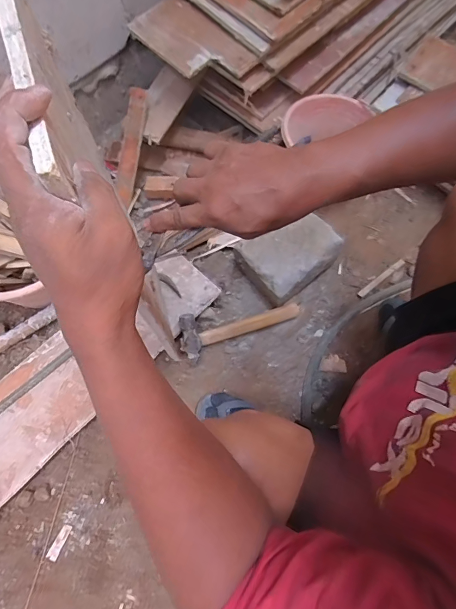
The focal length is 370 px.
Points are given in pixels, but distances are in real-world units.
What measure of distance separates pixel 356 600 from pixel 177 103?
108.4 centimetres

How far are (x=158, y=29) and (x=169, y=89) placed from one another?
6.15 inches

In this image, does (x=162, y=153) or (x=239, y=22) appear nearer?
(x=239, y=22)

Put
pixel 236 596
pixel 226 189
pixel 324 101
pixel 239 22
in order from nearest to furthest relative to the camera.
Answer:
pixel 236 596 → pixel 226 189 → pixel 239 22 → pixel 324 101

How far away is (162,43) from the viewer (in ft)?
2.706

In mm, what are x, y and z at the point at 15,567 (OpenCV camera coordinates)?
(-391, 484, 674)

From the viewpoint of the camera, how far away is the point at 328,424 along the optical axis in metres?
0.812

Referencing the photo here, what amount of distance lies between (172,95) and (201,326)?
633mm

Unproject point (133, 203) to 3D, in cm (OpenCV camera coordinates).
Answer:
(-25.9, -27.5, 100.5)

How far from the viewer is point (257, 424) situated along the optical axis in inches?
14.95

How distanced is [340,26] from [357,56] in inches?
4.92

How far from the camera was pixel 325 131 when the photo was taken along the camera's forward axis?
0.981m

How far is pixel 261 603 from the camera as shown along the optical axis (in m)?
0.218

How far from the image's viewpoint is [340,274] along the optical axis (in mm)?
953

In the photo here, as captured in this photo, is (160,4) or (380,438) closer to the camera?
(380,438)

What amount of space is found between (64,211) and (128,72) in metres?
1.073

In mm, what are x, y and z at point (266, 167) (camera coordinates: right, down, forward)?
(33, -114, 306)

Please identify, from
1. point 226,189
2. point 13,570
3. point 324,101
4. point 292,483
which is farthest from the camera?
point 324,101

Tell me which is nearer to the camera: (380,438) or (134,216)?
(380,438)

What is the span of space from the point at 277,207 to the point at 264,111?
0.774 meters

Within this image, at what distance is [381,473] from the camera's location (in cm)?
33.1

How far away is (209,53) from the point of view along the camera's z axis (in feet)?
2.690

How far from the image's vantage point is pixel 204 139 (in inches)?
40.73
